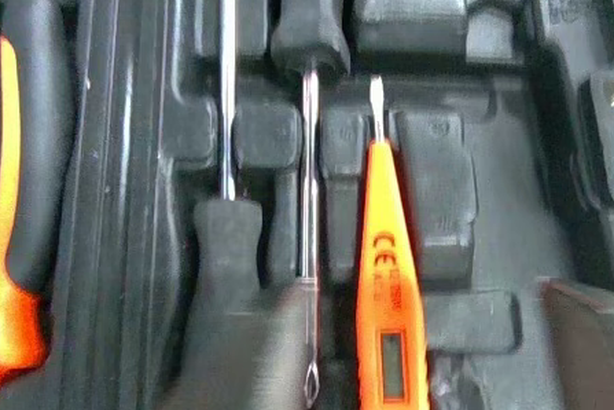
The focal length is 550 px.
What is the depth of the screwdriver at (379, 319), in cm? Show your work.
Actual size: about 1.7 cm
Edge pixels: (356, 321), (423, 317)
Apparent size = sqrt((423 - 356)^2 + (321 - 317)^2) = 67 px
Depth = focal length * actual size / apparent size = 550 * 1.7 / 67 = 14.0 cm
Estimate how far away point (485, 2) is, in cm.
17.5
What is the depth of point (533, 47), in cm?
17.2
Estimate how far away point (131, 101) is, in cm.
13.8
